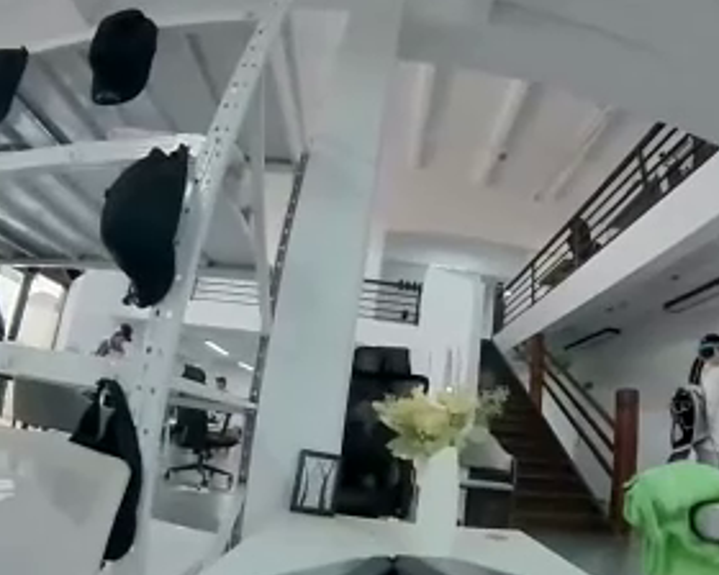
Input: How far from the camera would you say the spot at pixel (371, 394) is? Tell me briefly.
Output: Estimated at 1.85 m.
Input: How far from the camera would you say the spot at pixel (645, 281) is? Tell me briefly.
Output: Estimated at 3.31 m.
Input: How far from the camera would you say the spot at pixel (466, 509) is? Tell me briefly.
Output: Estimated at 2.50 m.
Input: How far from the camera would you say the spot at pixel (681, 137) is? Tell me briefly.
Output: Estimated at 3.05 m.
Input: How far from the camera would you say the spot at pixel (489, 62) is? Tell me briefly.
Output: Estimated at 1.62 m.
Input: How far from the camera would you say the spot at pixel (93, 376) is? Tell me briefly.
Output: Estimated at 0.53 m.
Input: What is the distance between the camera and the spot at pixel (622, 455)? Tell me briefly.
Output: Depth: 2.56 m.
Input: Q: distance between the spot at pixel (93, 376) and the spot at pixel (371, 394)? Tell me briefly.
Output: My estimate is 1.46 m.
